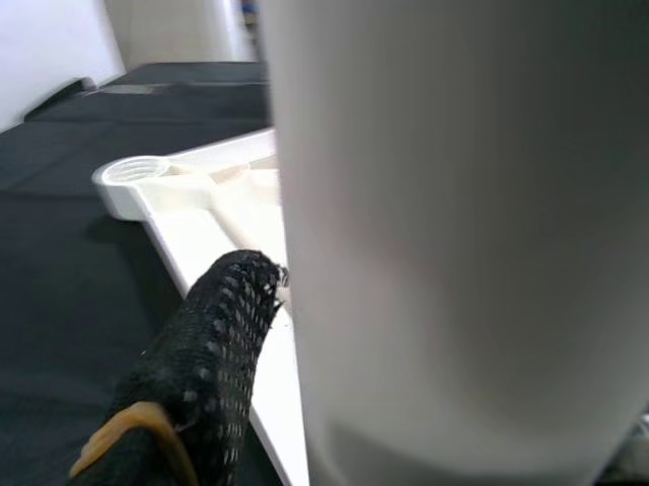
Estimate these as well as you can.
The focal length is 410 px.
Compared with the spot at (41, 435), is the spot at (386, 191) farther from the camera? Answer yes or no.
no
How far into the scene is the leg at (455, 232), counting from the camera? No need to be exact.
2 inches
What is the direct line distance between the spot at (41, 435) and the leg at (455, 232)? No need to be exact.
8 inches
So how far away from us is the spot at (199, 311) in this picture? No need to be exact.
3 inches
Please tell me the depth of the spot at (508, 230) as seen from the camera. No need to be exact.
2 inches
Report the depth value at the spot at (631, 267). No need to be exact.
2 inches
If I'm looking through this camera, how far away is the spot at (419, 229)? No need to be exact.
2 inches
